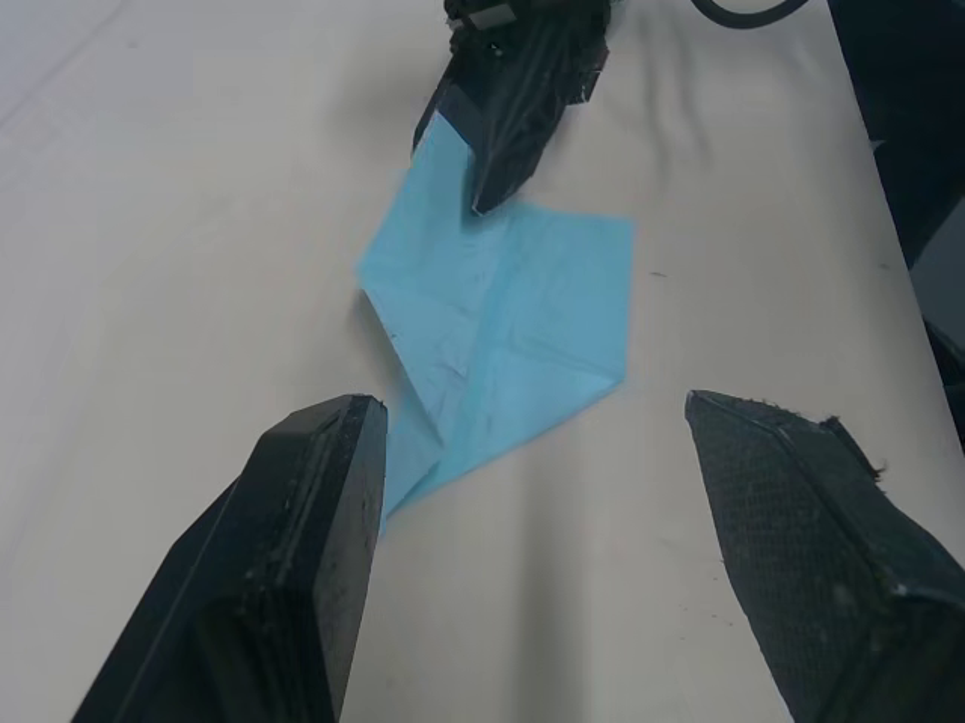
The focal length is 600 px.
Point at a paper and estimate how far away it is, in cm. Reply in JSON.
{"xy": [501, 308], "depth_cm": 21.2}
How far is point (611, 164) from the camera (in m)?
0.253
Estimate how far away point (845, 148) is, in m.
0.268
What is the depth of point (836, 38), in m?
0.299
